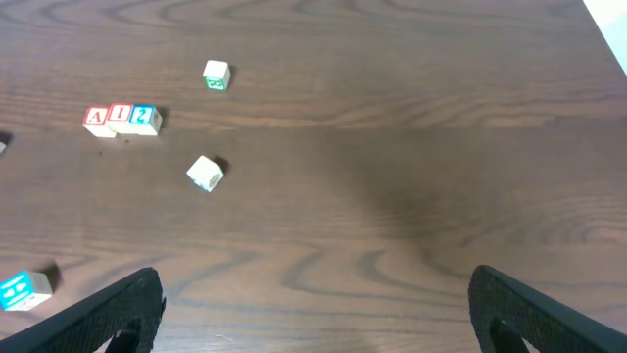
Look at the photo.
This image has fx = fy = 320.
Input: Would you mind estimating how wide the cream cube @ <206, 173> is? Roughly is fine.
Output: 38 mm.
